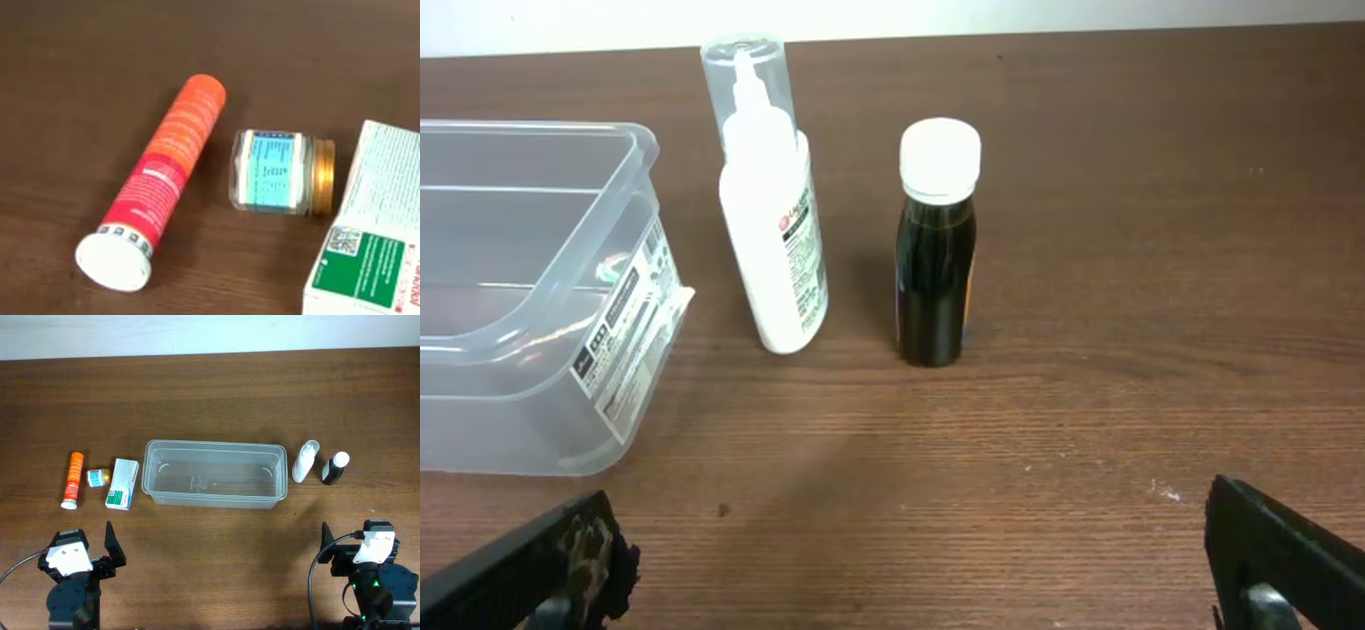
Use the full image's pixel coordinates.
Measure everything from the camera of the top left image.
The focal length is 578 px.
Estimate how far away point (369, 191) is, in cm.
28.3
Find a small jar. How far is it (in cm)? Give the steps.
Position in the image: (282, 172)
Edge pixels: (233, 169), (334, 176)
Size in pixels = sqrt((334 - 233)^2 + (176 - 169)^2) = 101 px
Physical size: about 5.1 cm
Depth = focal length * physical size / size in pixels = 578 * 5.1 / 101 = 29.2 cm
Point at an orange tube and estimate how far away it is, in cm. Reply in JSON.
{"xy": [158, 179], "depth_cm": 28.3}
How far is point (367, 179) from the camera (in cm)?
29.0
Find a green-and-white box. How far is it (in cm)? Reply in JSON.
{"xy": [383, 237], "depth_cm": 25.9}
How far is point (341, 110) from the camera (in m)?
0.378
